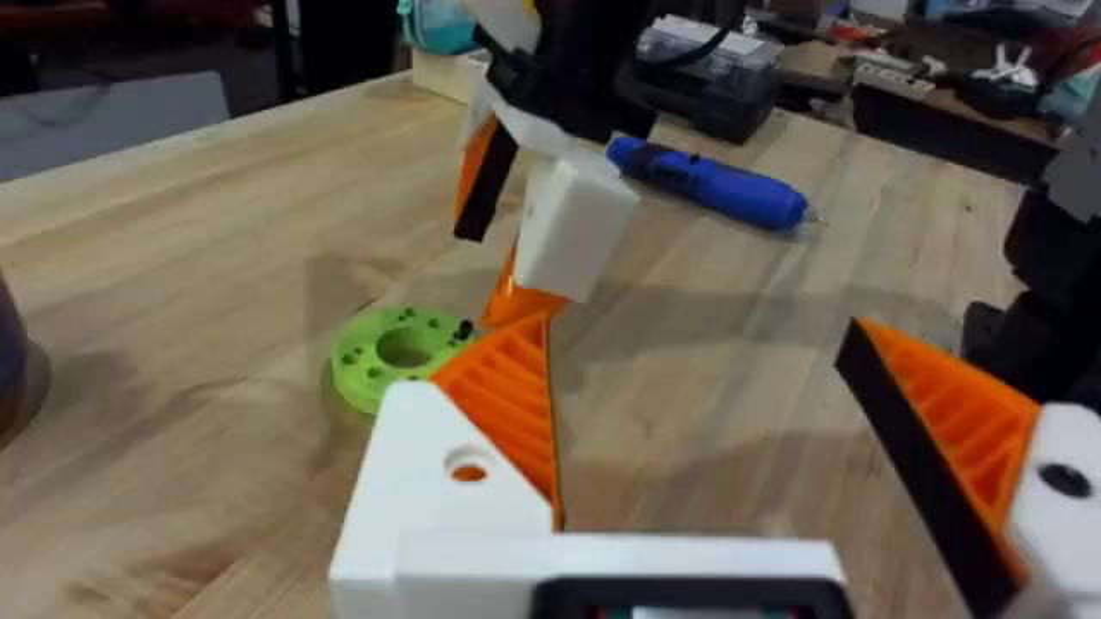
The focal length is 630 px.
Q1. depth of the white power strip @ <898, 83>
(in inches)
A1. 60.0

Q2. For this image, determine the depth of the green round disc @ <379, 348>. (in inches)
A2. 15.2

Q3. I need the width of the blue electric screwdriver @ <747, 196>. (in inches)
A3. 1.6

